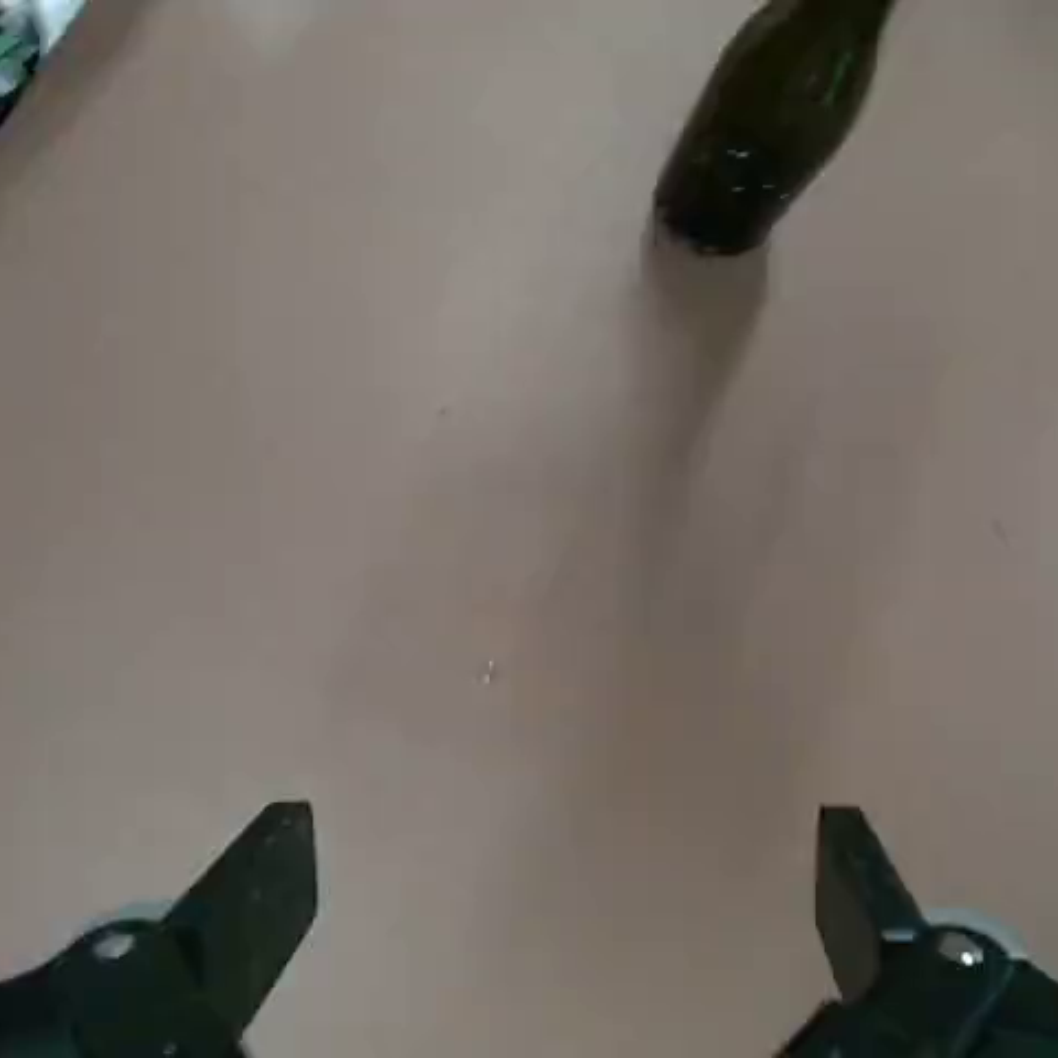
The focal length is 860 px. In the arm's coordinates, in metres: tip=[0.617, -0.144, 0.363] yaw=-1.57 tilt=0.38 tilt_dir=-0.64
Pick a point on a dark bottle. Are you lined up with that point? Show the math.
Dark bottle: pixel (759, 135)
Where the gripper would land: (471, 729)
Gap right in the image ≈ 0.140 m
Gap up in the image ≈ 0.325 m
Image right, in the arm's axes = (cos(yaw), sin(yaw)) = (cos(-1.57), sin(-1.57)) = (0.001, -1.000)
Image up, in the arm's axes = (-sin(yaw), cos(yaw)) = (1.000, 0.001)
Move = gap right * image right + gap up * image up = 0.140 * (0.001, -1.000) + 0.325 * (1.000, 0.001) = (0.325, -0.140) m
Goal = tip + move = (0.617, -0.144) + (0.325, -0.140) = (0.942, -0.284) m
Distance to move = sqrt(0.325^2 + (-0.140)^2) = 0.354 m
Lined up (within 0.02 m)? 0.354 >= 0.02, so no
